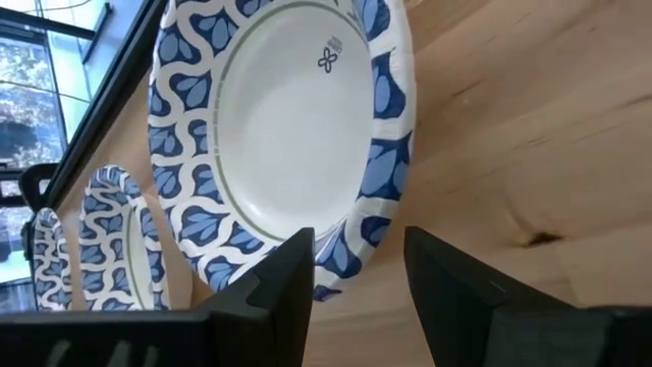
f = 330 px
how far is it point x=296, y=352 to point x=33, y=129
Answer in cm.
400.7 cm
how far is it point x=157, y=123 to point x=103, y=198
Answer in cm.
15.5 cm
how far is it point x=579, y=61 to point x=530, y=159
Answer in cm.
3.5 cm
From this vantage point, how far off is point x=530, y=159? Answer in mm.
120 mm
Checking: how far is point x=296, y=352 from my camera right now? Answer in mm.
79 mm
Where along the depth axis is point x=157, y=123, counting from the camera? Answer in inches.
8.1 in
